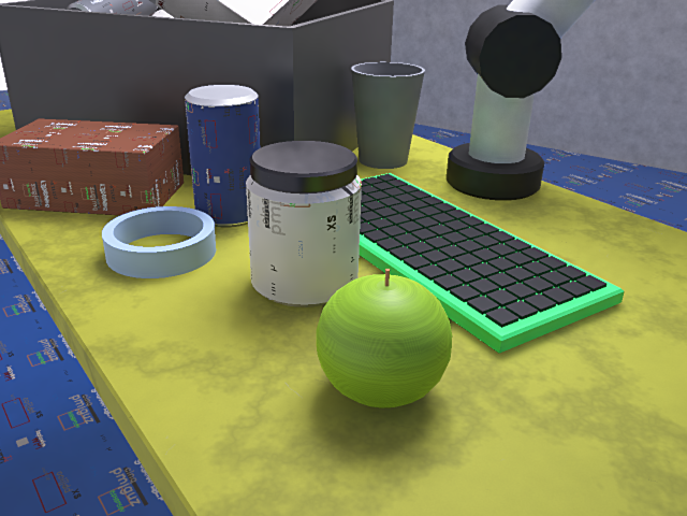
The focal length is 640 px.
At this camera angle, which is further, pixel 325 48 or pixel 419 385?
pixel 325 48

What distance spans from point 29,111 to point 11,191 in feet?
0.687

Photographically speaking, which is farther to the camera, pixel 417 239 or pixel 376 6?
pixel 376 6

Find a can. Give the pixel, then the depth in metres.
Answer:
[222,149], 0.572 metres

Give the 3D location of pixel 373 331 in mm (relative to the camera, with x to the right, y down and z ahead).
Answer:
(16, 40, 347)

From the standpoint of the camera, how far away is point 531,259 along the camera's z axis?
0.528 metres

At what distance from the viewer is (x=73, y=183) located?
0.619 meters

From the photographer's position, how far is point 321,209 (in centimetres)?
44.6

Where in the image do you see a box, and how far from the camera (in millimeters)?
(87, 167), 609 millimeters

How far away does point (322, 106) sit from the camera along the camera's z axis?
2.337ft

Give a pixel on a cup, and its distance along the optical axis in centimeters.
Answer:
[385, 111], 72.8 centimeters

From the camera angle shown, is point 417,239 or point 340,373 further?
point 417,239

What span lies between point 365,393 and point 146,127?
0.438 m

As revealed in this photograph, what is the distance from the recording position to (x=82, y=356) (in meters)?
0.447

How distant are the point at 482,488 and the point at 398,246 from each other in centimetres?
25.0

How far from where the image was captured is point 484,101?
668 millimetres

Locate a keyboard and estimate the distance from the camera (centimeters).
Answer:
(474,266), 51.6 centimeters

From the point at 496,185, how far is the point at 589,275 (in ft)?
0.639

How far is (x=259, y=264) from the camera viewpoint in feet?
1.574

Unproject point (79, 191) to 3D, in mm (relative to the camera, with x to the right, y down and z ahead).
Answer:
(-258, -65, 622)

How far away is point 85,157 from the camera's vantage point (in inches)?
23.82
